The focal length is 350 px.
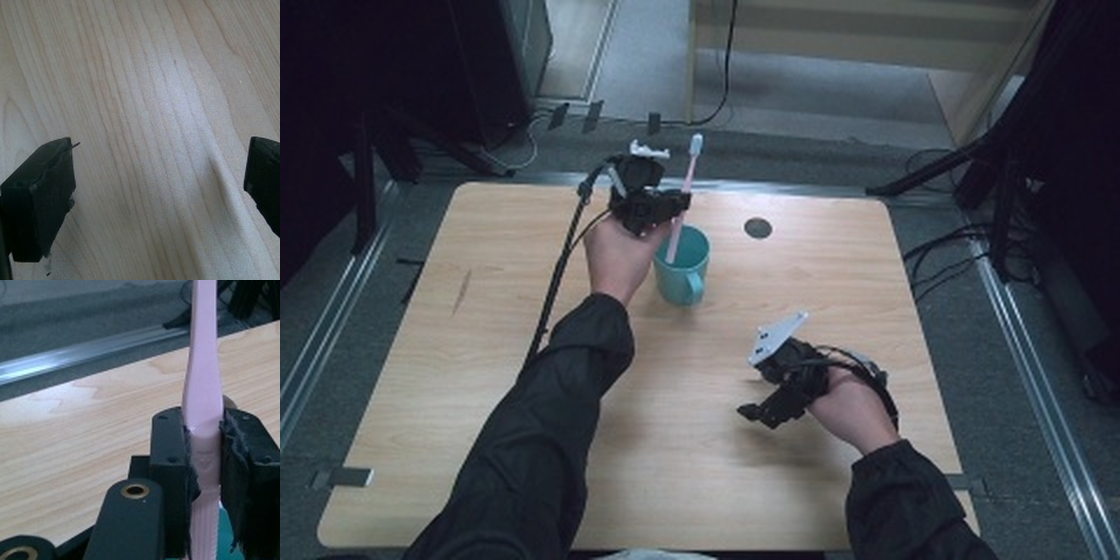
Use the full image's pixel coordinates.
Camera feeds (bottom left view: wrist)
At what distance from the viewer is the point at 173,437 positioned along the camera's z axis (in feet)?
0.297

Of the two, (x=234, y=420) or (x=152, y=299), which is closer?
(x=234, y=420)

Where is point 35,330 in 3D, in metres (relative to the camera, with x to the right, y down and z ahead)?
(-0.387, -0.336, 1.347)

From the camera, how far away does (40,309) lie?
142.6cm

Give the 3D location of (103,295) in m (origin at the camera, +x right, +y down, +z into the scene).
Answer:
(-0.157, -0.546, 1.555)

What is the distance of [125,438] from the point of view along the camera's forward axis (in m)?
0.299

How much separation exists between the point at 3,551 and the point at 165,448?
0.136 ft

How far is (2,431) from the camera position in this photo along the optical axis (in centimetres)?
29.0

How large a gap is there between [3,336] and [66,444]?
45.11 inches

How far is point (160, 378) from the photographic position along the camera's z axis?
1.146 feet

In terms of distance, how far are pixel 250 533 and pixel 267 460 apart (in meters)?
0.018

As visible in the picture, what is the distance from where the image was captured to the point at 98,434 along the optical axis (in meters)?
0.299

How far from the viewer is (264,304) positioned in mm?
1642

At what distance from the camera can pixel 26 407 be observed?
0.308 metres

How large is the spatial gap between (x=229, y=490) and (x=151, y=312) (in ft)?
4.967

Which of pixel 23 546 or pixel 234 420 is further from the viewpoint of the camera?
pixel 234 420

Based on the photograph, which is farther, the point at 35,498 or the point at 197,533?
the point at 35,498

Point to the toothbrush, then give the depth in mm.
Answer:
(202, 402), 102 mm
